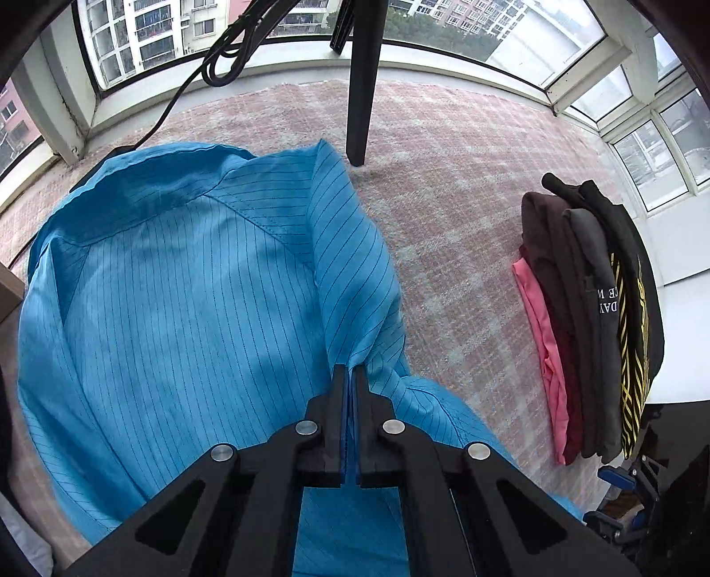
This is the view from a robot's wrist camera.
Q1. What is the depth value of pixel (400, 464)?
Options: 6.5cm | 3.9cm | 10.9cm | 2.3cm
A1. 6.5cm

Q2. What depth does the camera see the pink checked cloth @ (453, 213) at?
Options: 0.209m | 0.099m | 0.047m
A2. 0.209m

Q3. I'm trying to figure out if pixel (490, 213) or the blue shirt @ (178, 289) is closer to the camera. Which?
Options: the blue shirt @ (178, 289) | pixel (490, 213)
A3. the blue shirt @ (178, 289)

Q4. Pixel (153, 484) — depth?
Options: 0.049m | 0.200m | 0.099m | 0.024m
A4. 0.099m

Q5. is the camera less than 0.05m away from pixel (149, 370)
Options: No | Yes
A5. No

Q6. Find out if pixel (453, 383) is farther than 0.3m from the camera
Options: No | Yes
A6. No

